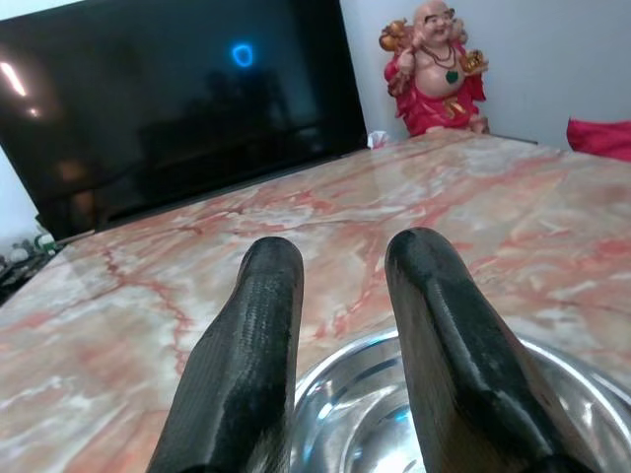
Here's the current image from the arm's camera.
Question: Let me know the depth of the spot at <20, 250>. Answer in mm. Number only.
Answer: 1304

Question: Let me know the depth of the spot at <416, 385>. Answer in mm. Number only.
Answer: 81

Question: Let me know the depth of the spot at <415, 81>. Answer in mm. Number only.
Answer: 1189

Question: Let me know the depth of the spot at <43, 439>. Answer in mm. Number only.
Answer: 298

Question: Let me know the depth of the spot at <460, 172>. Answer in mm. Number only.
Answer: 595

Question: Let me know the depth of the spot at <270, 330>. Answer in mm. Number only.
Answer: 66

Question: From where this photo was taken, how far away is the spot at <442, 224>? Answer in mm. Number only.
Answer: 455

